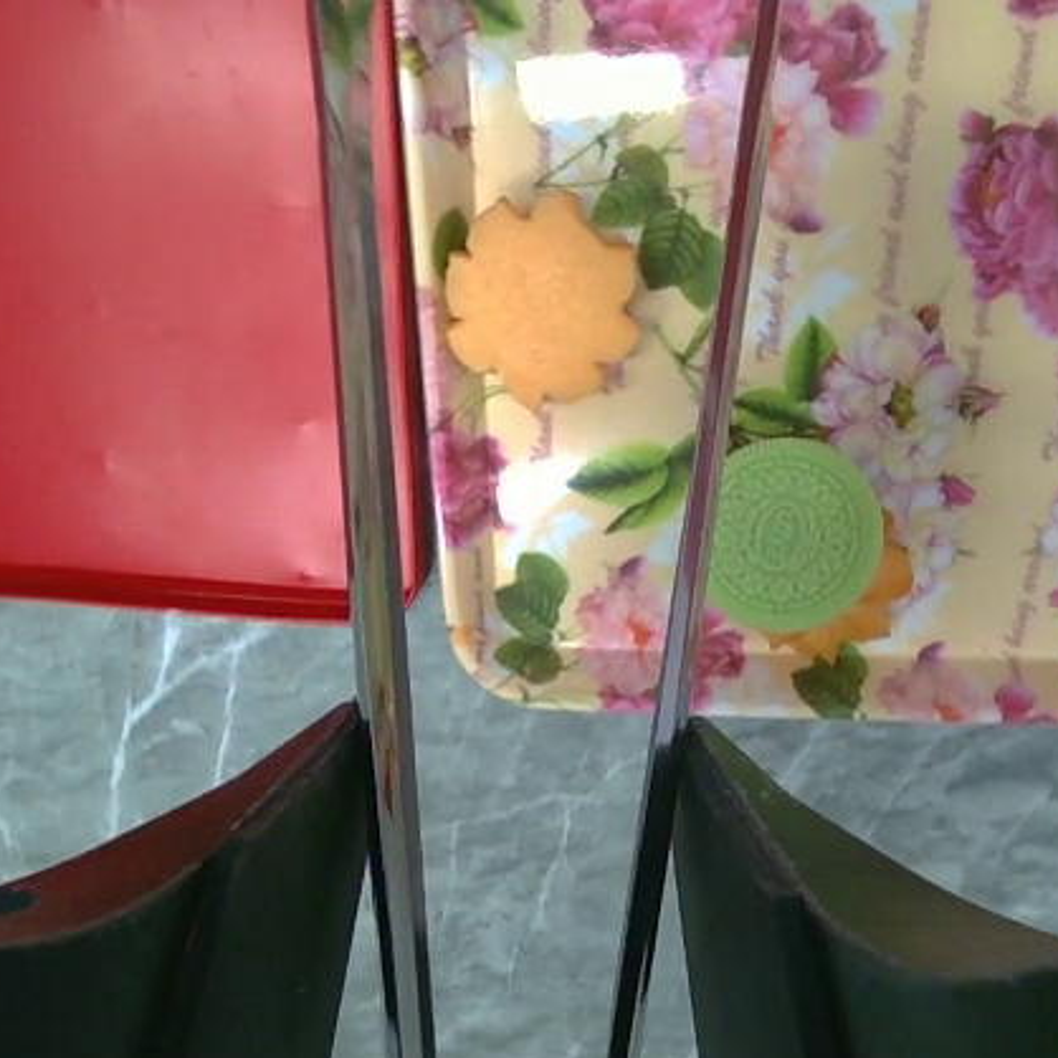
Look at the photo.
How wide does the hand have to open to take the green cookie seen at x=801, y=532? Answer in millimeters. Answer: 36 millimeters.
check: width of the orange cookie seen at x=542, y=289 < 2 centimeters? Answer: Nope.
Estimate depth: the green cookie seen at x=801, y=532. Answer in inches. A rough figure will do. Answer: 9 inches.
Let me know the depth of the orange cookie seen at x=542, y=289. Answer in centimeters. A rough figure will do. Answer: 21 centimeters.
